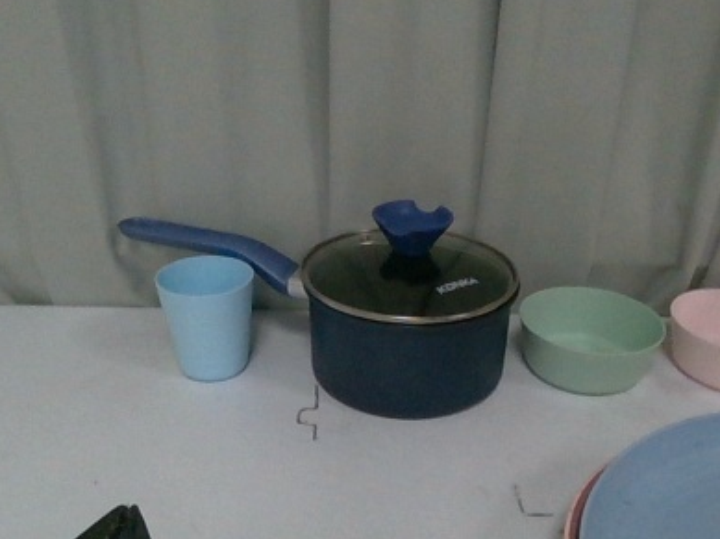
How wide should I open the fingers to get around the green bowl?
About 11.1 centimetres
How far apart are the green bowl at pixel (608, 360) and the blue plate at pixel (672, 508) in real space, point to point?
About 14.5 centimetres
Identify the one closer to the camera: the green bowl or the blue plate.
The blue plate
